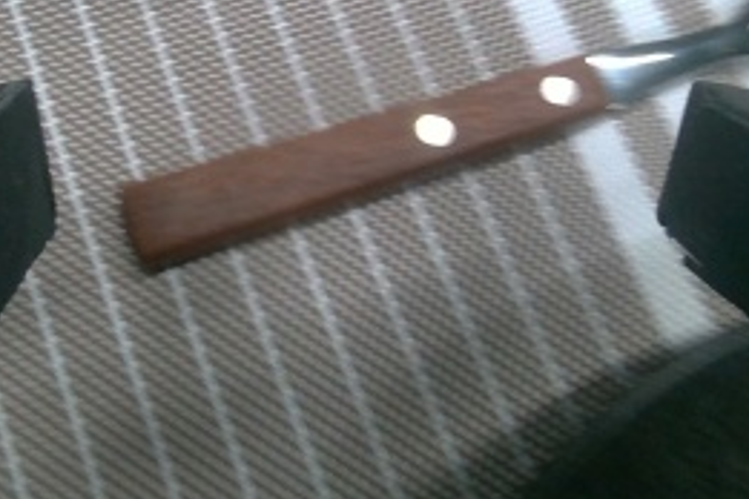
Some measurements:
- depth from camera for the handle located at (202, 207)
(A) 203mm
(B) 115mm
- (B) 115mm
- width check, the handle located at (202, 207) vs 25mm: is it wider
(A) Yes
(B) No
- (B) No
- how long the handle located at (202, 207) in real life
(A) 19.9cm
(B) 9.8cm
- (B) 9.8cm
